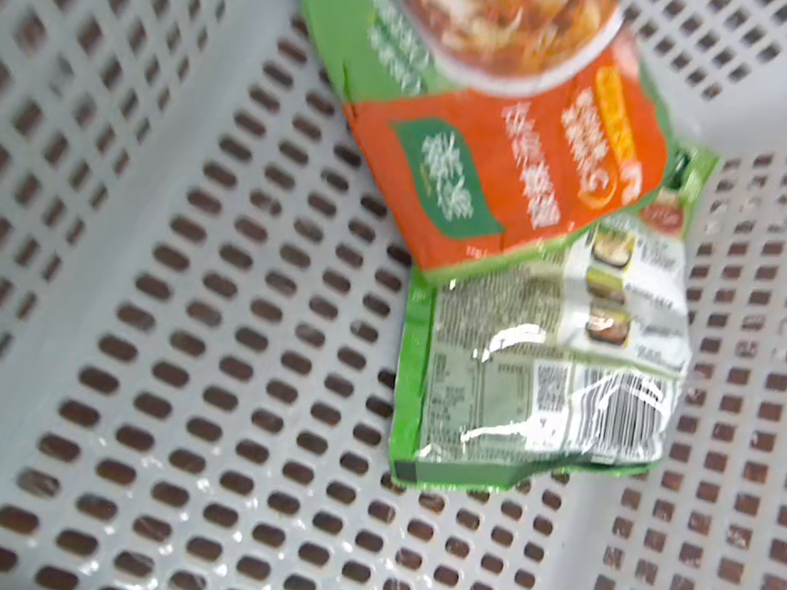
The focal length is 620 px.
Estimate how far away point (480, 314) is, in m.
0.221
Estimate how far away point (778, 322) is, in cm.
22.9
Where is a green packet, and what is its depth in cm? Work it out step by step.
Pixel: (535, 373)
Edge pixels: (409, 294), (686, 333)
Apparent size = sqrt((686 - 409)^2 + (333 - 294)^2) = 280 px
Real size ≈ 10.7 cm
Distance from the camera = focal length * real size / apparent size = 620 * 10.7 / 280 = 23.7 cm
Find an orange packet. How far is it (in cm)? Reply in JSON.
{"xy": [497, 135], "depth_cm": 22.3}
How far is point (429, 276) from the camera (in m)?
0.211
